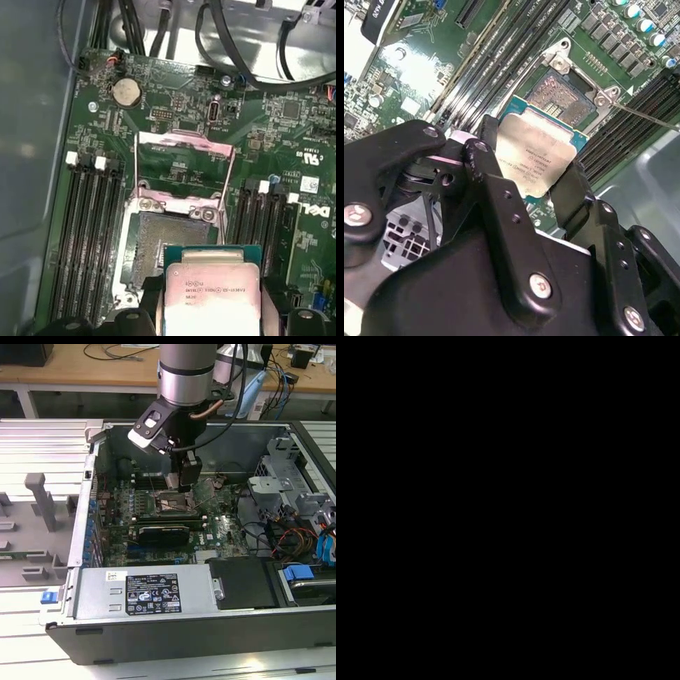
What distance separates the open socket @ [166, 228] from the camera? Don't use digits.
twenty-four centimetres
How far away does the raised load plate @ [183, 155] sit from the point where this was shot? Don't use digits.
twenty-five centimetres
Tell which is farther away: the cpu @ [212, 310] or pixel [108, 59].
pixel [108, 59]
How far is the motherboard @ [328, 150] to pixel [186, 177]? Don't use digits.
eleven centimetres
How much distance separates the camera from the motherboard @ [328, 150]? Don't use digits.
twenty-four centimetres
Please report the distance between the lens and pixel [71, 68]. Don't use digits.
twenty-four centimetres
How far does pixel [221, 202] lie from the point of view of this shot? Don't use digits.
twenty-four centimetres
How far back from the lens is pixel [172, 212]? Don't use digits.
twenty-five centimetres
